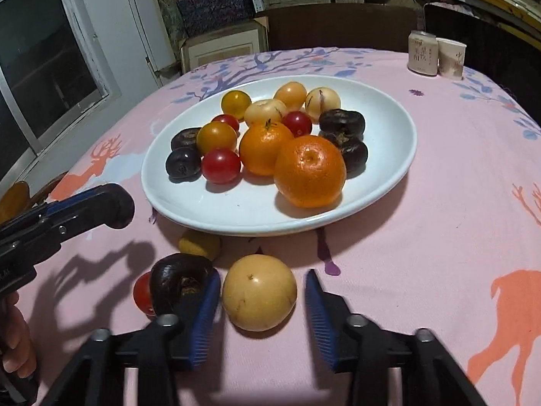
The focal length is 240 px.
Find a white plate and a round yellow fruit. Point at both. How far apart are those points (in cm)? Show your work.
White plate: pixel (384, 184), depth ~ 12.1 cm
Round yellow fruit: pixel (258, 292), depth ~ 10.4 cm
Difference in the image plane ~ 8.9 cm
Depth difference = 12.1 - 10.4 = 1.7 cm
Straight-line distance = sqrt(difference in the image plane**2 + depth difference**2) = sqrt(8.9**2 + 1.7**2) = 9.1 cm
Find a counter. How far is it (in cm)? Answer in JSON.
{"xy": [454, 192], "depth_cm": 14.9}
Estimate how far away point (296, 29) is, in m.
0.992
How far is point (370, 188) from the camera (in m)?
0.146
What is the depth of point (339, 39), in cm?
94.7
